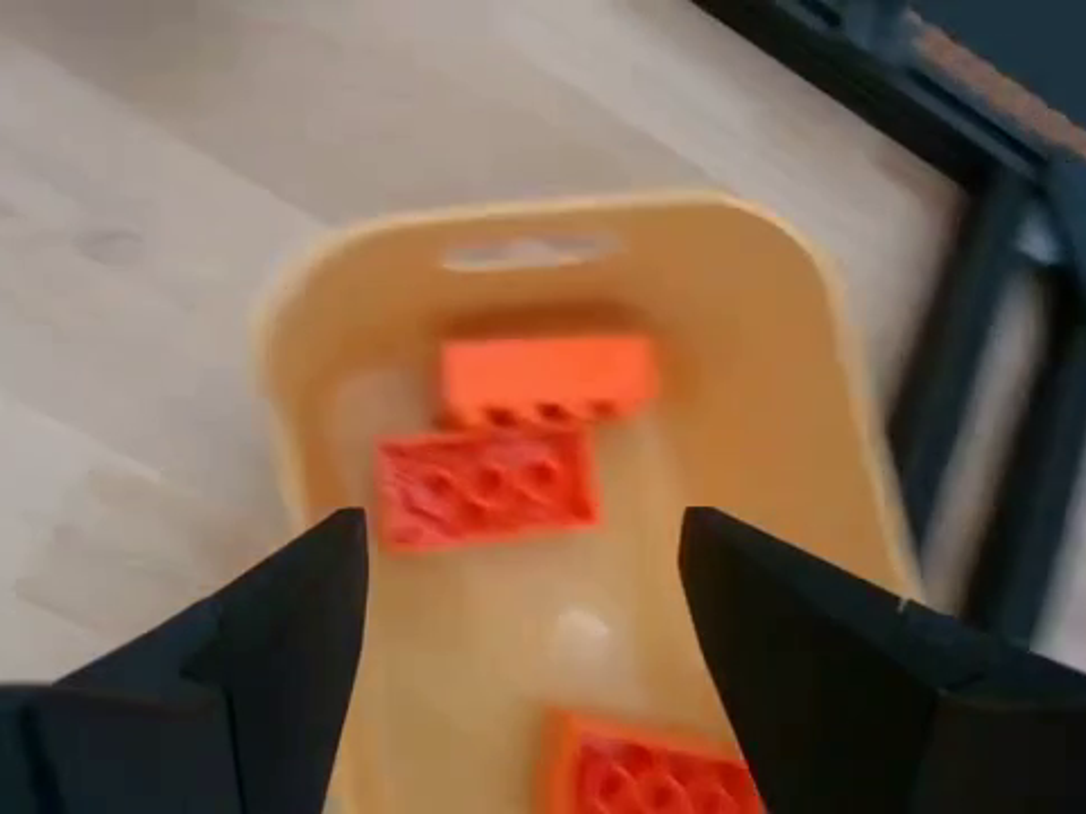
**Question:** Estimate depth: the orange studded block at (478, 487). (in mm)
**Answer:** Estimated at 202 millimetres.

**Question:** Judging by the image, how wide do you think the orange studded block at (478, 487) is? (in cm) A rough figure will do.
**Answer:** Around 3 centimetres, I'd say.

